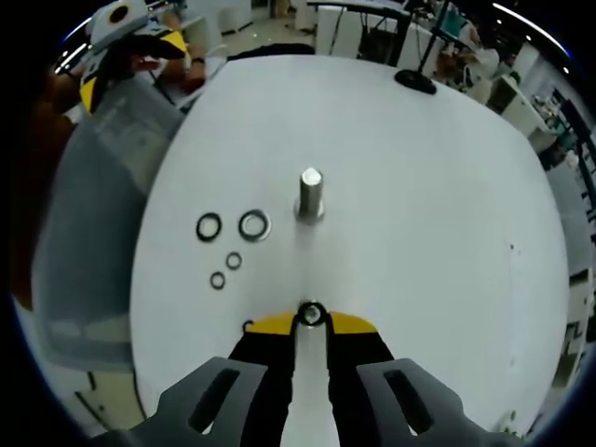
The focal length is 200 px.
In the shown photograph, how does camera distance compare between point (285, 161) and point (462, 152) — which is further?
point (462, 152)

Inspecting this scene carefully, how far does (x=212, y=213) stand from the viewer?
8.26 inches

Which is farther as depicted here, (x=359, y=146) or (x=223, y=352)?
(x=359, y=146)

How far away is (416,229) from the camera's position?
0.206m

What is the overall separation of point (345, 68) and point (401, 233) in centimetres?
38.5

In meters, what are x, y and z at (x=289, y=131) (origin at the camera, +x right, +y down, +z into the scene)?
(-0.022, -0.133, 0.252)

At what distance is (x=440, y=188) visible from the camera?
22.6cm

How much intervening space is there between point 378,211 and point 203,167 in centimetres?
23.1

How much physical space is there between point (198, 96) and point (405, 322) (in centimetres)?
79.6

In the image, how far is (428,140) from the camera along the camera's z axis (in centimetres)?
25.7

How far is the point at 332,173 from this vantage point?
0.229 metres

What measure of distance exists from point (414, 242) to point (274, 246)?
0.157 m

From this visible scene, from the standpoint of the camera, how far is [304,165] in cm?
23.2

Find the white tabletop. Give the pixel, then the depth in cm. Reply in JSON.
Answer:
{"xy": [419, 234], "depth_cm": 20.4}

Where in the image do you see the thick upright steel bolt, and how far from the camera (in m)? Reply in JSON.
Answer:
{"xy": [309, 195], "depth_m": 0.162}

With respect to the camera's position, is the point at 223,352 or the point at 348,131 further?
the point at 348,131

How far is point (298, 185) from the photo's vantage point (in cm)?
22.2

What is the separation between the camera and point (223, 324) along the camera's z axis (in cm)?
17.1

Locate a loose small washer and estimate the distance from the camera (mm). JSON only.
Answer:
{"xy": [234, 262], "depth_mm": 193}

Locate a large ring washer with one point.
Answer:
(253, 224)

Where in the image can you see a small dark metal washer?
[312,316]

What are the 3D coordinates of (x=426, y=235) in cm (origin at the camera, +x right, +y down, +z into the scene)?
(14.5, 1.0, 20.3)
